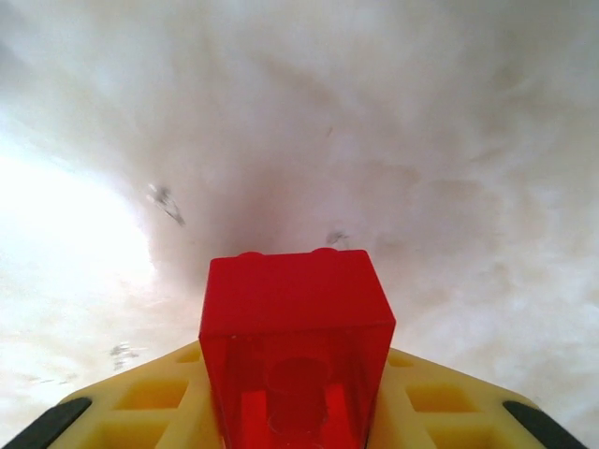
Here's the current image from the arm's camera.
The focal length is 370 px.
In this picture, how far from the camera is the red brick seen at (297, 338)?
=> The camera sees the red brick seen at (297, 338) at a depth of 2.5 inches.
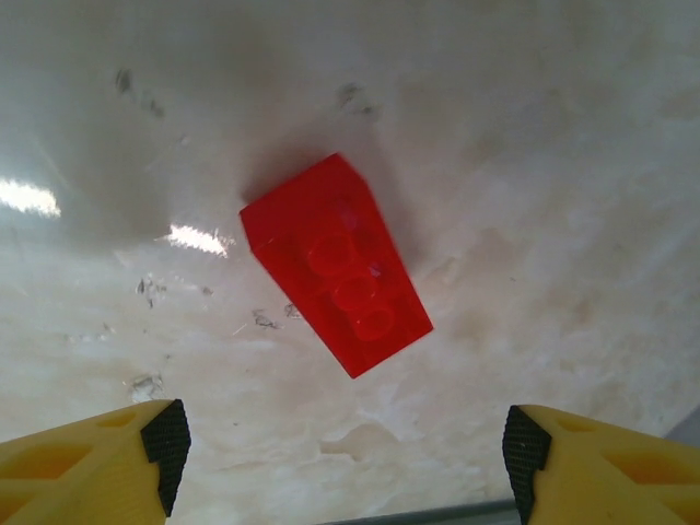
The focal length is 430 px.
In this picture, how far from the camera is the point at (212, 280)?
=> The camera sees the point at (212, 280) at a depth of 5.1 inches.
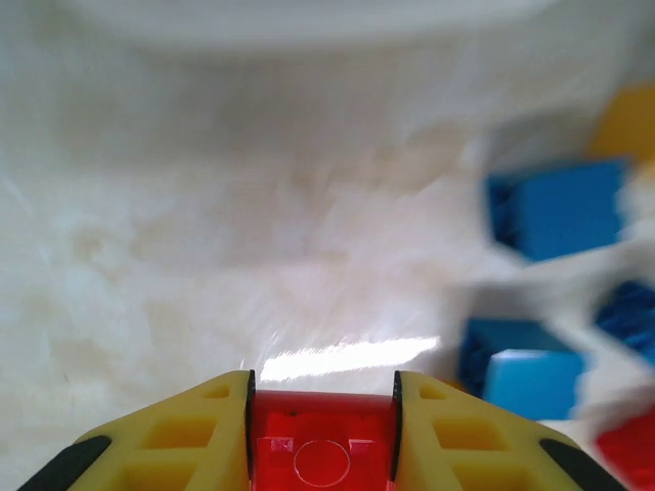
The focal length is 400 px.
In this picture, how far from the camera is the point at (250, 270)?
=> The camera sees the point at (250, 270) at a depth of 7.0 inches.
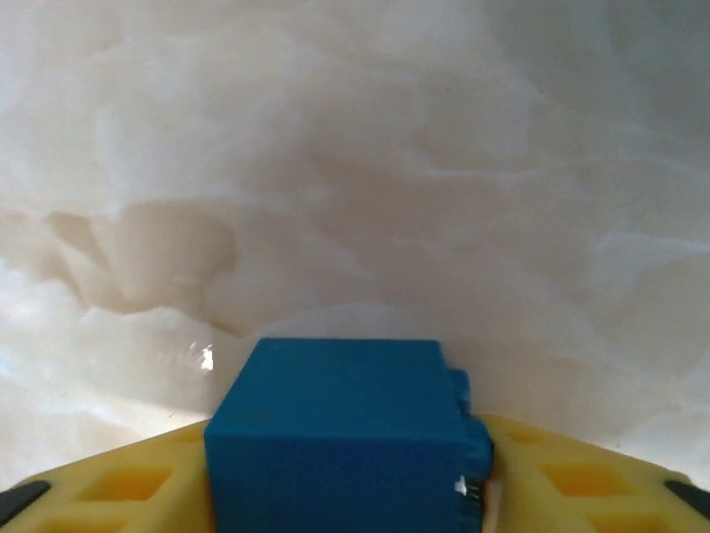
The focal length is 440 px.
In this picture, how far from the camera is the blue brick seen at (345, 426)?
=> The camera sees the blue brick seen at (345, 426) at a depth of 2.6 inches.
